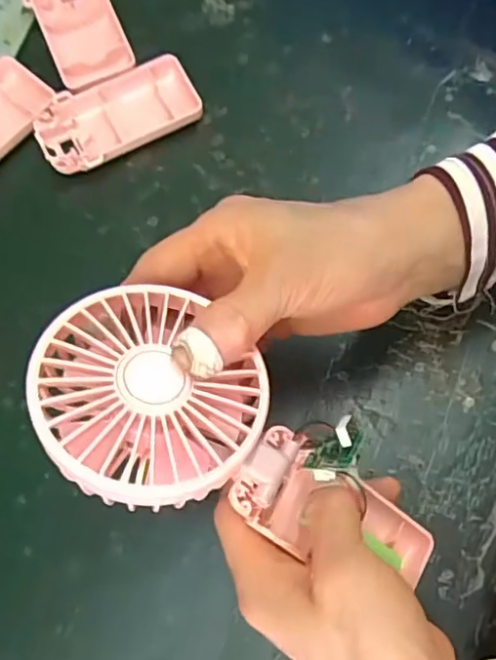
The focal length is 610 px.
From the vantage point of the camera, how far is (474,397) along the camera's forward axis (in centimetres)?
32.2

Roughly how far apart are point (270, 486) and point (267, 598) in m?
0.043

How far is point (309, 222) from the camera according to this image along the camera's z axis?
0.250 meters

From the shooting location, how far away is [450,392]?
324 millimetres

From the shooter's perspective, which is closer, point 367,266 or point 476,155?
point 367,266

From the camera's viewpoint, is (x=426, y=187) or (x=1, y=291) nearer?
(x=426, y=187)

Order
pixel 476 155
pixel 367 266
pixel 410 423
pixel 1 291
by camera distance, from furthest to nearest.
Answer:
pixel 1 291 → pixel 410 423 → pixel 476 155 → pixel 367 266

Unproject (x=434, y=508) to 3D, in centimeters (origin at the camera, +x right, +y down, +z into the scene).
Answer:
(9.9, 9.5, 30.3)

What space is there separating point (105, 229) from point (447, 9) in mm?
260

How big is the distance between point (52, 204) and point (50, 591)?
22.5 cm

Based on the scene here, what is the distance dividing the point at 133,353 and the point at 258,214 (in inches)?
2.95

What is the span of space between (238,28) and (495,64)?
0.536 ft

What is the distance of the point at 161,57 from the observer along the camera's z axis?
40.3 centimetres

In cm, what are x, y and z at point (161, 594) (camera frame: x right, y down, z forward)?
(-4.5, 13.9, 30.3)

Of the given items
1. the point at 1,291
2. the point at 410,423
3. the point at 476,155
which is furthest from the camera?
the point at 1,291

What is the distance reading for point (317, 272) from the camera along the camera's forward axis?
239 mm

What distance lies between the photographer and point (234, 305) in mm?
237

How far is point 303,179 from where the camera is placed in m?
0.381

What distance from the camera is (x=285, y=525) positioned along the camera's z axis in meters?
0.251

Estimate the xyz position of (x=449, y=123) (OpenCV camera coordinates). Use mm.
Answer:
(124, -122, 380)

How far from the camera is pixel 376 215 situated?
252 mm

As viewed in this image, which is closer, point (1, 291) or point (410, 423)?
point (410, 423)

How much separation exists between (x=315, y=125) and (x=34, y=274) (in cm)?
19.2
